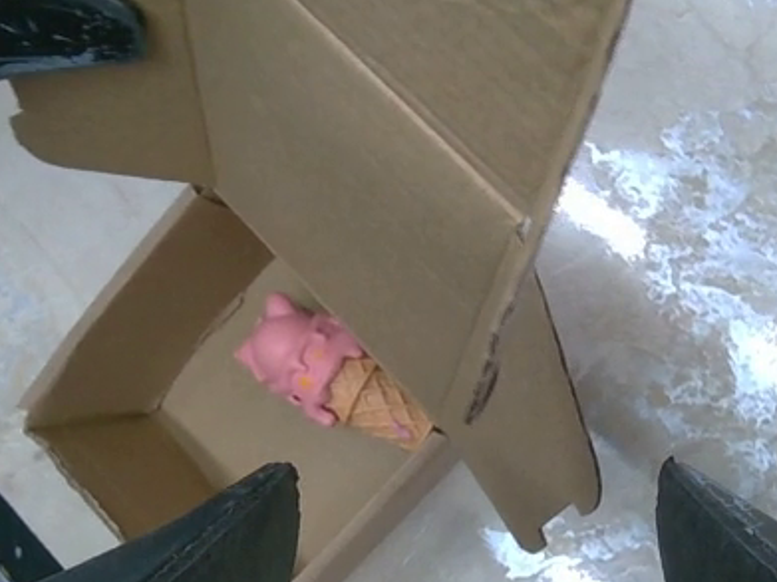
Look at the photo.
**Question:** Given a maximum fingertip travel of 30 cm, is the pink toy at (299,348) out of reach of the gripper? True or false?
**Answer:** False.

**Question:** Does moving the pink toy at (299,348) to where the box at (370,74) is mean moving it farther from the camera or closer to the camera?
**Answer:** Closer.

**Question:** To widen the gripper's gap from the box at (370,74), is a move to the left or to the right needed?
**Answer:** Right.

